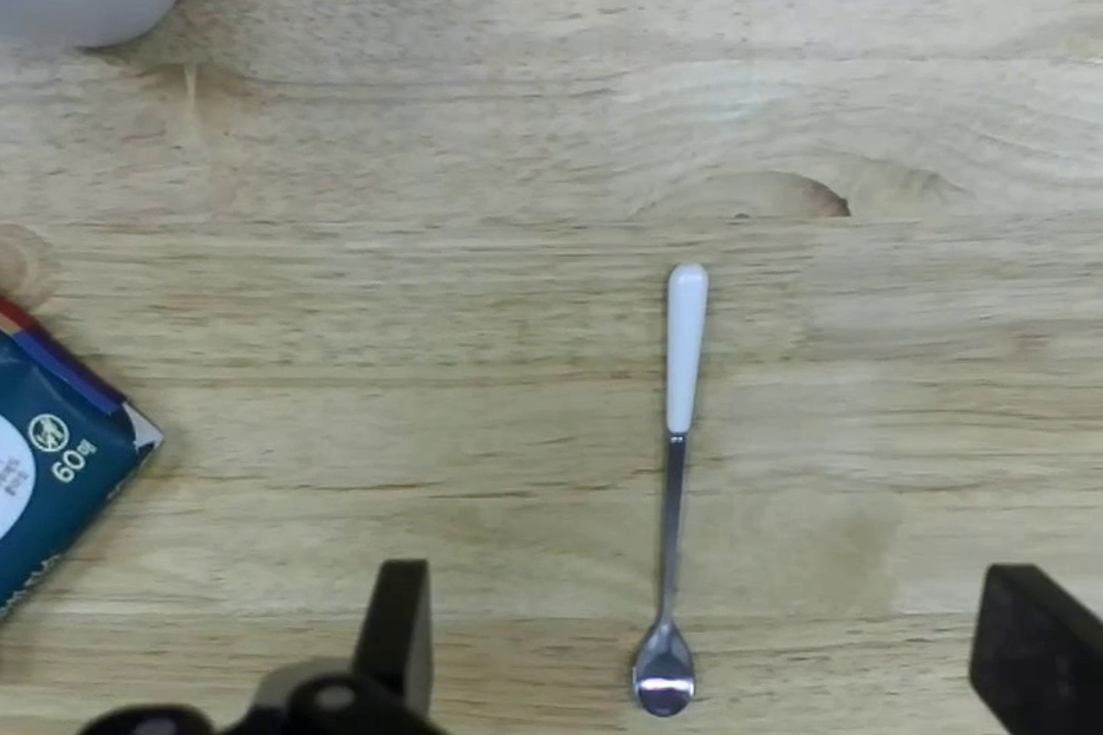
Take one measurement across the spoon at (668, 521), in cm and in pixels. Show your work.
Actual span ~ 17.1 cm
Endpoints: (662, 717), (678, 265)
Span in the image = sqrt((678 - 662)**2 + (717 - 265)**2) = 452 px
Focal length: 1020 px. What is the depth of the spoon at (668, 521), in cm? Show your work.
Depth = focal length * actual span / span in the image = 1020 * 17.1 / 452 = 38.6 cm
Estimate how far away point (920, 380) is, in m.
0.374
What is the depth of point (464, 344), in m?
0.367
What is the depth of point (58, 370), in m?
0.347
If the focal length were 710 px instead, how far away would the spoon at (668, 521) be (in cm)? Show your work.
Depth = focal length * actual span / span in the image = 710 * 17.1 / 452 = 26.9 cm
